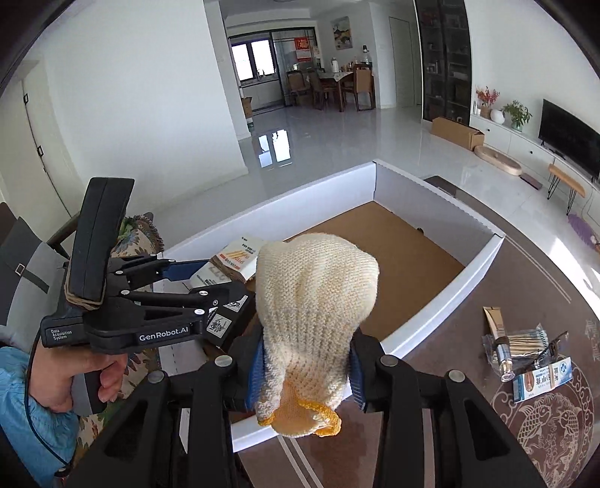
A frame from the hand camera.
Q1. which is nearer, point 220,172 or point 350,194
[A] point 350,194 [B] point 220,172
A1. [A]

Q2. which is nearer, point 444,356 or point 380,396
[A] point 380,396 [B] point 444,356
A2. [A]

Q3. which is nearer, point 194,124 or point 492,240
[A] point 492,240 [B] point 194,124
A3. [A]

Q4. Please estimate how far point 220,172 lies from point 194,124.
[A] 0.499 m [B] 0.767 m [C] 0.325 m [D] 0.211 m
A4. [A]

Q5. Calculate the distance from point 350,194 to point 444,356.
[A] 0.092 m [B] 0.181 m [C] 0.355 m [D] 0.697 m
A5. [C]

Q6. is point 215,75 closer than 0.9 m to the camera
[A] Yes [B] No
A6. [B]

